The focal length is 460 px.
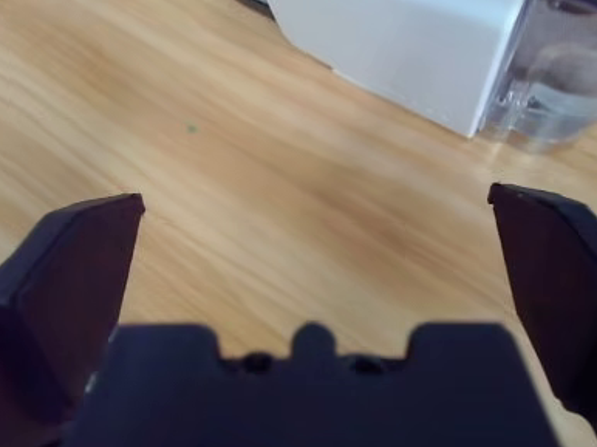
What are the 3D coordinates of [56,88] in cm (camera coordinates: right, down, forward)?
(-22.5, -12.6, 43.6)

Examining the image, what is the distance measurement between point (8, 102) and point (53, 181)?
3.97 inches

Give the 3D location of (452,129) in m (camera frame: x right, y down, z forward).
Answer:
(0.114, -0.070, 0.336)

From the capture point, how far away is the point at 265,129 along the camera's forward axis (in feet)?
1.240

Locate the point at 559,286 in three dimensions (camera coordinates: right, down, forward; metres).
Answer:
(0.051, 0.012, 0.088)

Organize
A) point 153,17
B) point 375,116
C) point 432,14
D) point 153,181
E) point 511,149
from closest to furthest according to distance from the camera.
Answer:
point 432,14, point 511,149, point 375,116, point 153,181, point 153,17

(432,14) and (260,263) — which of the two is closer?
(432,14)

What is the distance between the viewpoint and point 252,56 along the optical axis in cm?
39.3

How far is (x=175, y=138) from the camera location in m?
0.397

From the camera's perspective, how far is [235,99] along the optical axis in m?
0.389

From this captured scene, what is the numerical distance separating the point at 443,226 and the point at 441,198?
21 mm

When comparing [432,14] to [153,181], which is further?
[153,181]

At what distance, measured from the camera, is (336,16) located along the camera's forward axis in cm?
28.8

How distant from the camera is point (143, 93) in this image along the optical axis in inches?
16.24

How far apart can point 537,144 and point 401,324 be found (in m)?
0.161

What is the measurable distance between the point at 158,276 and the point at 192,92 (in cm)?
16.0

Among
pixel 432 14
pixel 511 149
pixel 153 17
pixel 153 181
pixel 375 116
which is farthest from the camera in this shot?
pixel 153 17

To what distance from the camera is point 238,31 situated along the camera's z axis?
1.312 ft

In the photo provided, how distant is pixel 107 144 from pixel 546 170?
359mm

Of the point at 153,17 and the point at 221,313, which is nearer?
the point at 221,313

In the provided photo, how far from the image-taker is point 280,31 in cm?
39.0

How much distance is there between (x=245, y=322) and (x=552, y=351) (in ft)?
0.929

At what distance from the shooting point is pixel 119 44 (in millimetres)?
428
